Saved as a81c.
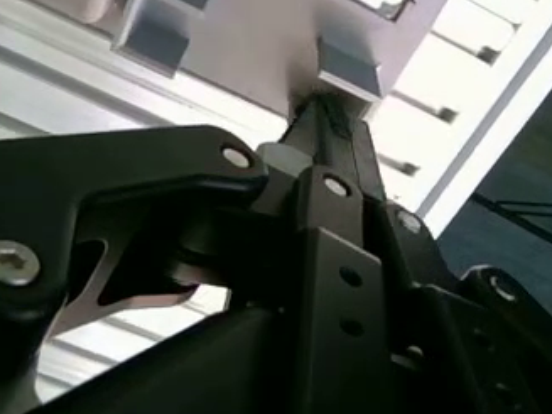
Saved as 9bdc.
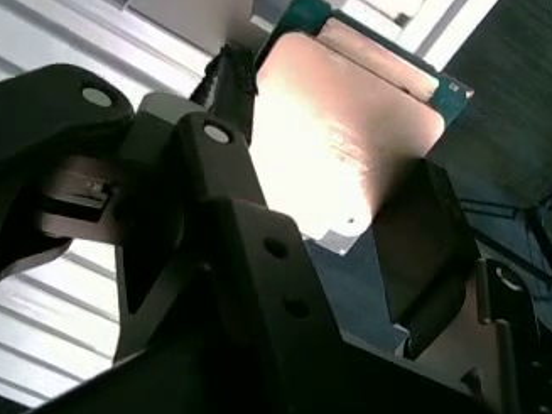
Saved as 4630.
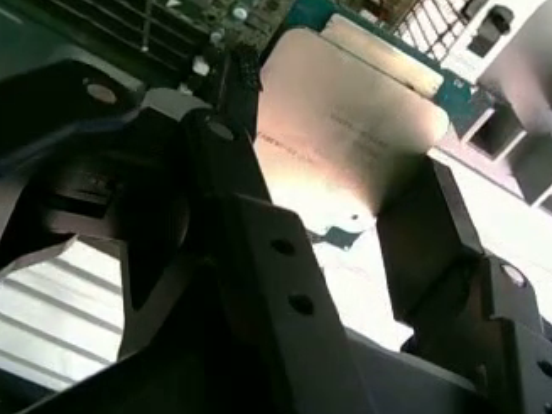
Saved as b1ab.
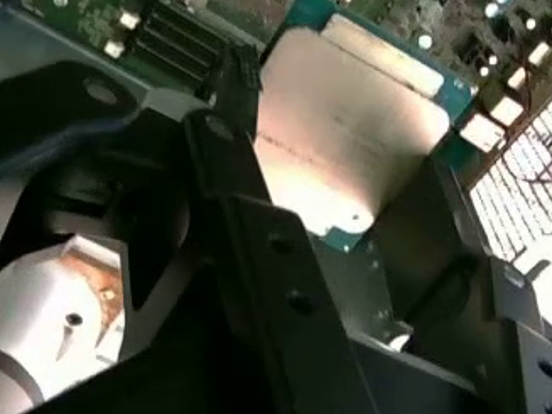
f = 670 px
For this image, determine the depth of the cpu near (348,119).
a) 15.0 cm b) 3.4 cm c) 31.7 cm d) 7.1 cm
a)
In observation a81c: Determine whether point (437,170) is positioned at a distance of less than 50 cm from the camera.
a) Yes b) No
a)
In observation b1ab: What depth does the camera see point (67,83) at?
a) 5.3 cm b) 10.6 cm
b)
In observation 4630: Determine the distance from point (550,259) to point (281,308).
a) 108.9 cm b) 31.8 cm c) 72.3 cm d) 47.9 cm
d)
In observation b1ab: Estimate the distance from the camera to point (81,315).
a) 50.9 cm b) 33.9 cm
a)
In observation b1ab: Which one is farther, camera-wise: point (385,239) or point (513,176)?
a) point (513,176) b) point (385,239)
a)
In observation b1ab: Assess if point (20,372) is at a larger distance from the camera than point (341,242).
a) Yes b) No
a)
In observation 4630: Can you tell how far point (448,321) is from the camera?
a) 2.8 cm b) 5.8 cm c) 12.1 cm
c)
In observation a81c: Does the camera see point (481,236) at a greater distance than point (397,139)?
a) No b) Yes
b)
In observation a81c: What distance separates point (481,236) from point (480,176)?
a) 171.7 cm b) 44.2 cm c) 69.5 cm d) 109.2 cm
d)
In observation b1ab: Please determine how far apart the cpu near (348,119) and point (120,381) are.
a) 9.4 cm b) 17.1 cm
a)
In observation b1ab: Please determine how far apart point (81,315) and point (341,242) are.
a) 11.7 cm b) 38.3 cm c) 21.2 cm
b)
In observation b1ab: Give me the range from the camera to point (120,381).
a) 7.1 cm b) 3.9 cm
a)
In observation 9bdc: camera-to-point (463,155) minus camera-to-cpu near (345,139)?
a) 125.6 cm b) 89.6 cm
a)
